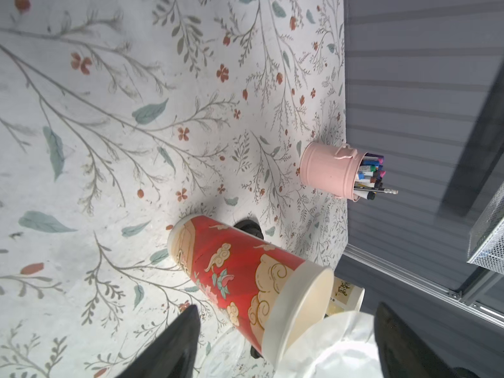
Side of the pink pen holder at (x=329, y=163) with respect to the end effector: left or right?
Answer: Right.
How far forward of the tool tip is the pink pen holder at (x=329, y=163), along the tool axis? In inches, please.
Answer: Roughly 12.7 in.
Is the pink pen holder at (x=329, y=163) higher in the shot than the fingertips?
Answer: Yes.
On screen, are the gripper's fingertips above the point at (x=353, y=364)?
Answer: Yes.
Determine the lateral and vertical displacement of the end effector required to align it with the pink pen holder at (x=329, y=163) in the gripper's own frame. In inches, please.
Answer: Right 3.3 in, down 2.0 in.
